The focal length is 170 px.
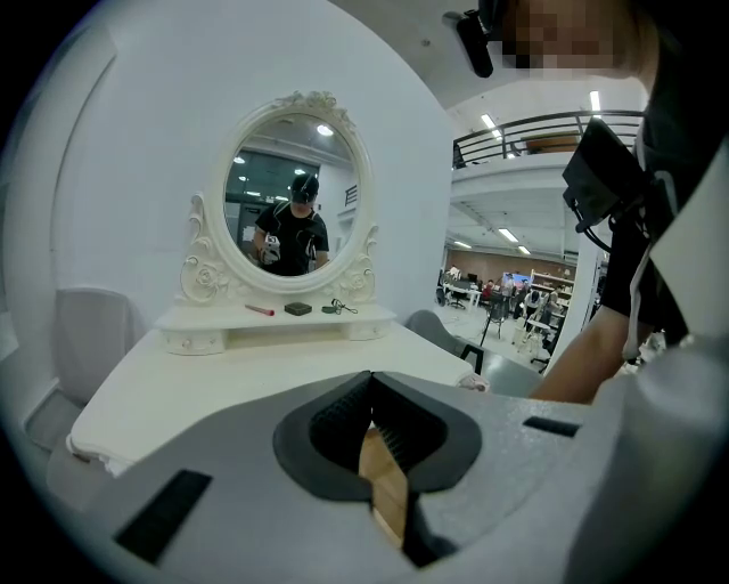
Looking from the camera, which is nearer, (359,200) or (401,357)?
(401,357)

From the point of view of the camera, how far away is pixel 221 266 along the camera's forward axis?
41.1 cm

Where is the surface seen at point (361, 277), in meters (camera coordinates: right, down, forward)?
(-0.021, -0.043, 0.665)

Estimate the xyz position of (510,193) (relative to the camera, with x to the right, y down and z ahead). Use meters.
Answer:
(2.211, -1.471, 1.981)

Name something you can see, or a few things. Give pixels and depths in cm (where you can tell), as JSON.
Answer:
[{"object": "mirror", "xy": [300, 200]}, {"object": "red lipstick", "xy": [260, 309], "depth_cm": 46.7}, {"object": "dark compact", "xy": [300, 308], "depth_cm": 50.8}]

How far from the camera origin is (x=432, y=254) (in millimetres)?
915

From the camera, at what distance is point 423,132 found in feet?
2.23

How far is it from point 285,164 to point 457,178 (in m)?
3.13

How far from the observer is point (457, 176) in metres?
2.49

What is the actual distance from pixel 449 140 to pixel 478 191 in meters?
2.10

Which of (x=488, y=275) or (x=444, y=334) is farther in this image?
(x=488, y=275)

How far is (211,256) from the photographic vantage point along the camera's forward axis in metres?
0.39

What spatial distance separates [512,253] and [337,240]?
5.76 m

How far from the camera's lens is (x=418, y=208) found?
773 mm

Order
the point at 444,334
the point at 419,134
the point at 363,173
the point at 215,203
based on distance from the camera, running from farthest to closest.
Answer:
1. the point at 444,334
2. the point at 419,134
3. the point at 363,173
4. the point at 215,203

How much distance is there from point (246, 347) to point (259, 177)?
1.725 feet

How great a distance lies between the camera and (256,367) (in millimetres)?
362

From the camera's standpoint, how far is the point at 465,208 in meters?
3.26
